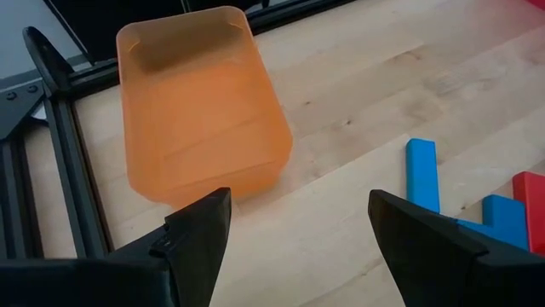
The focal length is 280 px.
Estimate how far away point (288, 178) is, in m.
0.275
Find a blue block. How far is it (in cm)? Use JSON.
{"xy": [421, 159], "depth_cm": 27.3}
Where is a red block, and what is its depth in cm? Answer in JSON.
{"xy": [529, 182], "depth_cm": 26.3}
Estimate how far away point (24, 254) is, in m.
0.230
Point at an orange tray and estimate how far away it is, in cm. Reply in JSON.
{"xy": [209, 136], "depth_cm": 29.3}
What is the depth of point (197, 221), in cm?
7.7
